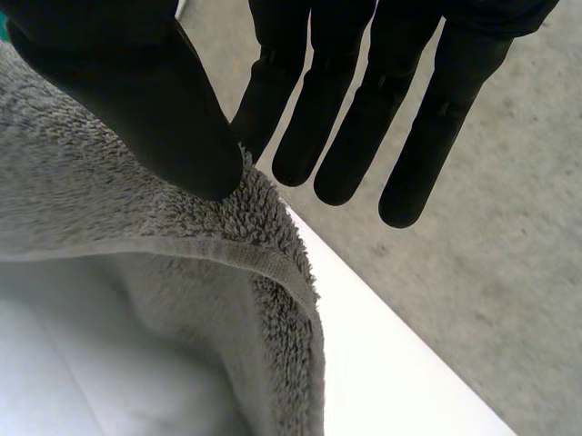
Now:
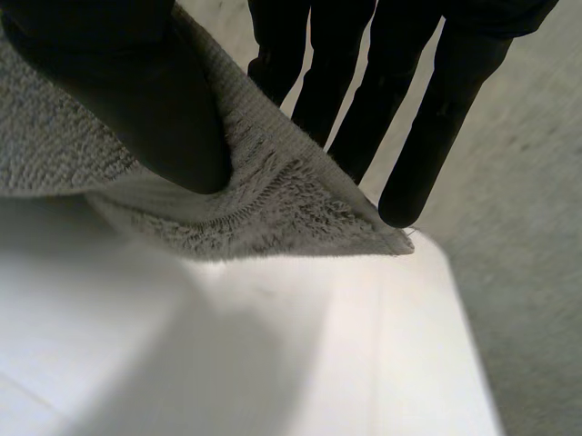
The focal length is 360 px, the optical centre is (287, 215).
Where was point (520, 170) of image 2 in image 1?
out of view
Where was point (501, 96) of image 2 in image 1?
out of view
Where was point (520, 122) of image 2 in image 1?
out of view
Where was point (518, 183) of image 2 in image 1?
out of view
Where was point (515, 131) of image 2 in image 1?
out of view
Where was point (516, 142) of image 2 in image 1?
out of view
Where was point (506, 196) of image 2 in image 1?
out of view
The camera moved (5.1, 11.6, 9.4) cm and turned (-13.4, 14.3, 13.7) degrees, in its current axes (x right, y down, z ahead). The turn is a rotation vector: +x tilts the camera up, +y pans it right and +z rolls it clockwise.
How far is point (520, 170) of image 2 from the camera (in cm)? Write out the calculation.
In image 1: out of view, so can't triangulate
Estimated depth ≈ 55.9 cm
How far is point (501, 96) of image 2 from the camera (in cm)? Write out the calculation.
In image 1: out of view, so can't triangulate
Estimated depth ≈ 53.3 cm
